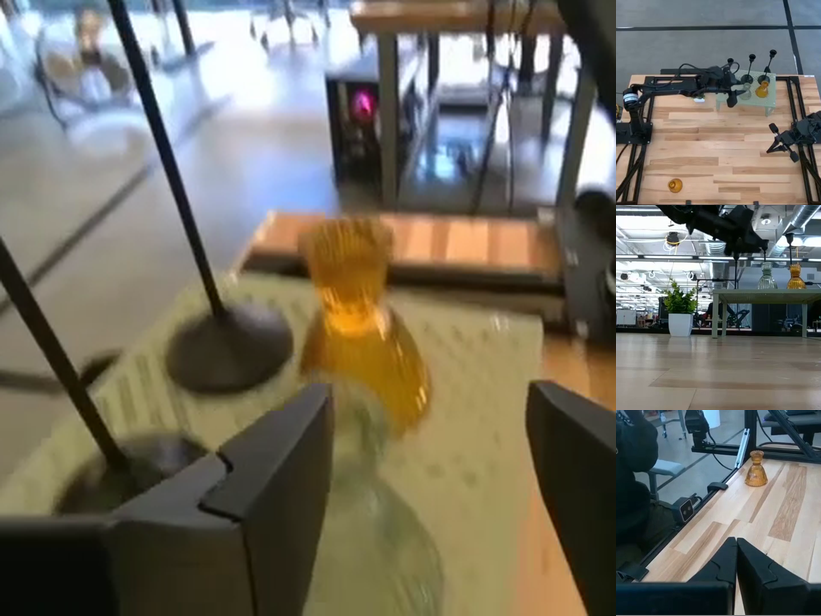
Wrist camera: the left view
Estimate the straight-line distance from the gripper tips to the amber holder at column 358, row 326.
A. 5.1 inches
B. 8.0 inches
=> A.
